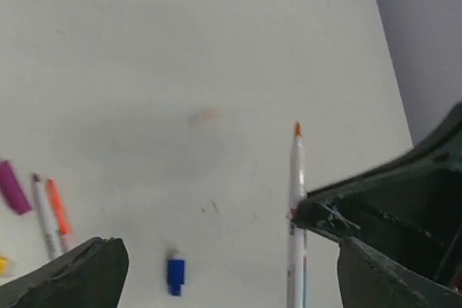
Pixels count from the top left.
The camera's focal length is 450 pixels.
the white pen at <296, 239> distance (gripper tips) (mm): 102
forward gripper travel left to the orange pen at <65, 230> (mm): 118
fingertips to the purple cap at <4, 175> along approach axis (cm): 13.3
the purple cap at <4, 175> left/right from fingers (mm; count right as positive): -163
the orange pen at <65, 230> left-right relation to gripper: left
